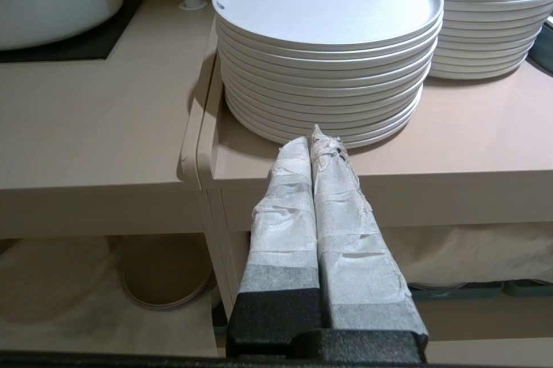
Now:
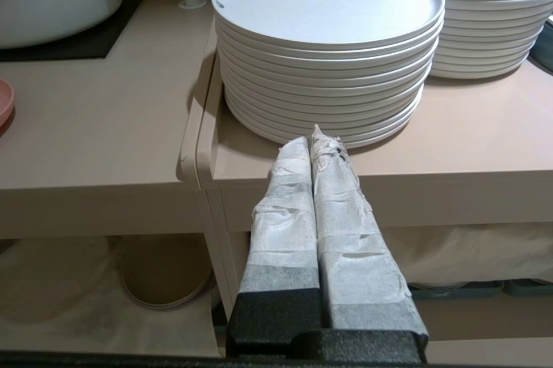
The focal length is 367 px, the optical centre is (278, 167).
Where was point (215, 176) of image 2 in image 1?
[215, 176]
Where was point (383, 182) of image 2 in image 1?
[383, 182]
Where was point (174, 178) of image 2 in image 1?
[174, 178]
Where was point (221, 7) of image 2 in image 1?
[222, 8]
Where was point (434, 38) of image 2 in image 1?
[433, 39]
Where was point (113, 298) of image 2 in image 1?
[113, 298]
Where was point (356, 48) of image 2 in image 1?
[355, 49]
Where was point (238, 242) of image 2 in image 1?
[239, 242]
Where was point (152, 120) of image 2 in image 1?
[152, 121]
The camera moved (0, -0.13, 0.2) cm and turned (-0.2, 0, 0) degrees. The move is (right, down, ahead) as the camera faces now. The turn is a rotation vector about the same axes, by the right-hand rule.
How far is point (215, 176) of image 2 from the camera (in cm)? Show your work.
Match in image 1: (215, 176)
Lens distortion: small
Without the rotation = (215, 176) rotated by (0.2, 0, 0) degrees = (215, 175)
Parallax in y = 175 - 176 = -1 px, too small to triangulate
Estimated depth ≈ 36.7 cm
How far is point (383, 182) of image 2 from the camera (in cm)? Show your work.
Match in image 1: (383, 182)
Lens distortion: small
Without the rotation = (383, 182) rotated by (0.2, 0, 0) degrees = (383, 181)
Parallax in y = 181 - 182 = -1 px, too small to triangulate
Estimated depth ≈ 37.0 cm
